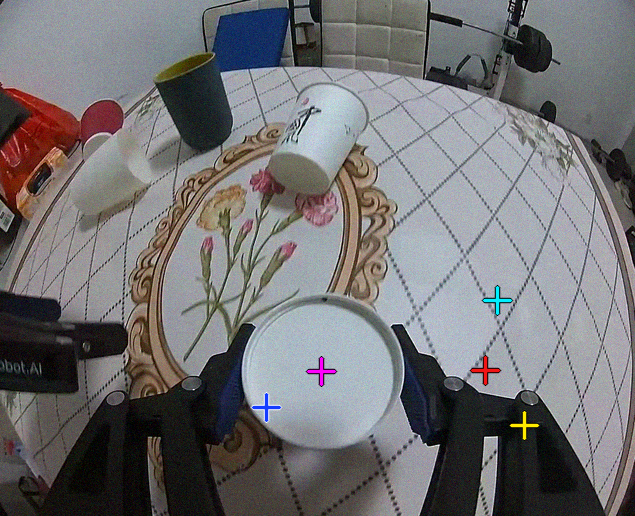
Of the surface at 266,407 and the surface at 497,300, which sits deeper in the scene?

Between the surface at 266,407 and the surface at 497,300, the one lying at greater depth is the surface at 497,300.

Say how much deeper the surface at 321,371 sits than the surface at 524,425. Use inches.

The surface at 321,371 is more remote from the camera than the surface at 524,425 by 1.5 inches.

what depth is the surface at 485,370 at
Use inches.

The surface at 485,370 lies at roughly 6.0 inches from the camera.

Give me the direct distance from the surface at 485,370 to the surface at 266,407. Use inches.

Going straight from the surface at 485,370 to the surface at 266,407 covers 6.2 inches.

